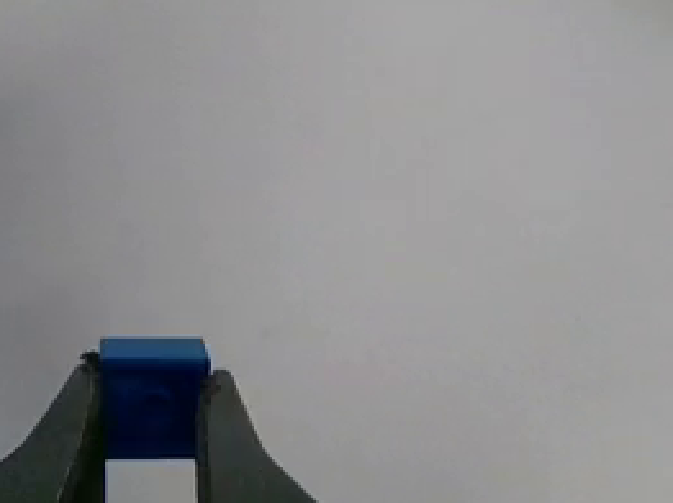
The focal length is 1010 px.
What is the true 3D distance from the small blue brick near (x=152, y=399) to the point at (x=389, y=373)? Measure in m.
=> 0.20
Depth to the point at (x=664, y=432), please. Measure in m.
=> 0.42
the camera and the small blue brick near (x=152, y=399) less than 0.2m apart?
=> Yep
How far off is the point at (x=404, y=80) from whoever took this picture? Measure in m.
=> 0.35
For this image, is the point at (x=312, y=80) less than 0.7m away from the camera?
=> Yep
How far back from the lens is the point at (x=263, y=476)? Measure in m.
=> 0.10
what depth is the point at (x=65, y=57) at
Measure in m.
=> 0.27
